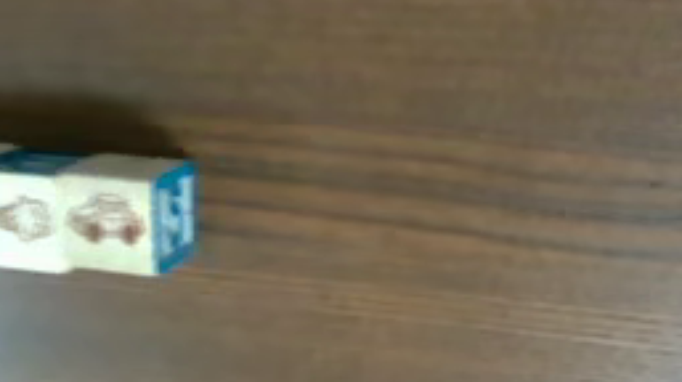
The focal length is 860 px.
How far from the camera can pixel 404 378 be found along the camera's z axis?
0.273m

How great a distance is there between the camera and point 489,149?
252 millimetres

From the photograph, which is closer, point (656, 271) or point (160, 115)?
point (656, 271)

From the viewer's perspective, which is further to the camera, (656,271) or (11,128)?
(11,128)

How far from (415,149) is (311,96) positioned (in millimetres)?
35

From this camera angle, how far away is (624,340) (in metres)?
0.254

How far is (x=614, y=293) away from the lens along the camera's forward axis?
25.2cm

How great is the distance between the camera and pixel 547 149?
0.814ft

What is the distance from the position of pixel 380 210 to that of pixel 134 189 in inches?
2.90

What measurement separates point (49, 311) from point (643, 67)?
20.9 cm

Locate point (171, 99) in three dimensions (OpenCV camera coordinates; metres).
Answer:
(-0.053, -0.028, 0.271)

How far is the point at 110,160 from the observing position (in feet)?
0.887

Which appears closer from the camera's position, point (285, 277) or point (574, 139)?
point (574, 139)

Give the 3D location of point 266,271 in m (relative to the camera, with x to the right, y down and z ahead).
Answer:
(-0.024, 0.026, 0.276)

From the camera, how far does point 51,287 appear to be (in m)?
0.297

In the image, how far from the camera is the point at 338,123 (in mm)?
260

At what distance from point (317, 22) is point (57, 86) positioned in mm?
90

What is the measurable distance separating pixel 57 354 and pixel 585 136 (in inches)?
7.64

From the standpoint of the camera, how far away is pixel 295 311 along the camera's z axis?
0.908 ft

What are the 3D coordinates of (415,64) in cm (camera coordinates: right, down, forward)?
(2.1, -3.6, 25.2)

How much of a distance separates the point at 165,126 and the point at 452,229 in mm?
95
